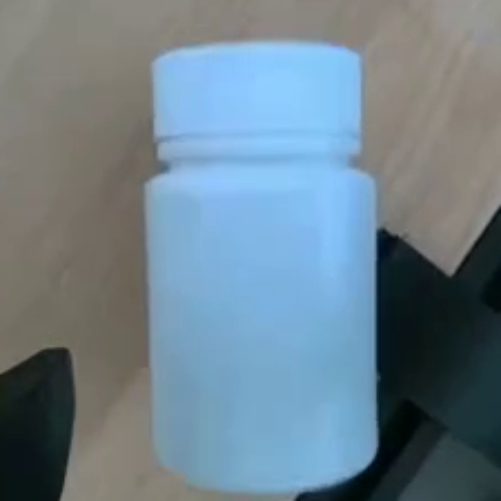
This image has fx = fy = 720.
> Compute the real length of the white bottle.
(1) 4cm
(2) 7cm
2
> I'm curious how wide the white bottle is.
(1) 2cm
(2) 4cm
2
> depth from camera for the white bottle
(1) 27cm
(2) 17cm
(3) 11cm
3
